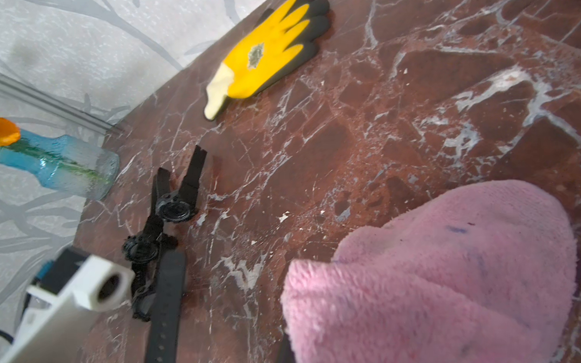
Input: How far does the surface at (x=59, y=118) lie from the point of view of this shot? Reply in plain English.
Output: I'd say 30.7 inches.
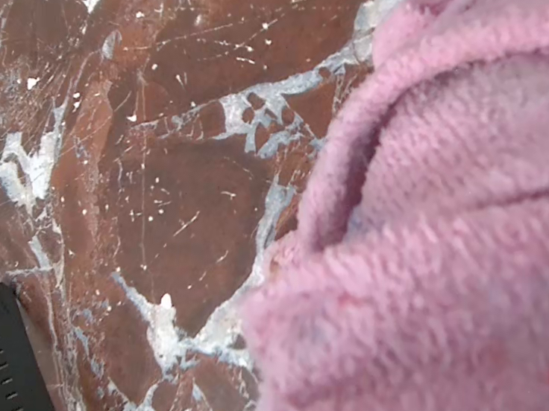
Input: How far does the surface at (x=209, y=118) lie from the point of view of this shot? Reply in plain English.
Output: I'd say 7.1 inches.
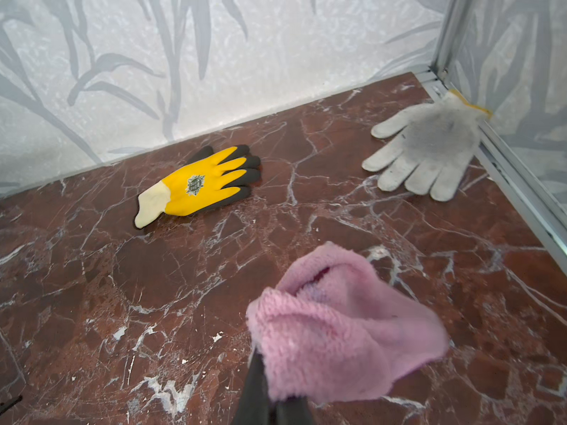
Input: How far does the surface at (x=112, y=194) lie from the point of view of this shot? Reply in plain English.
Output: I'd say 19.5 inches.
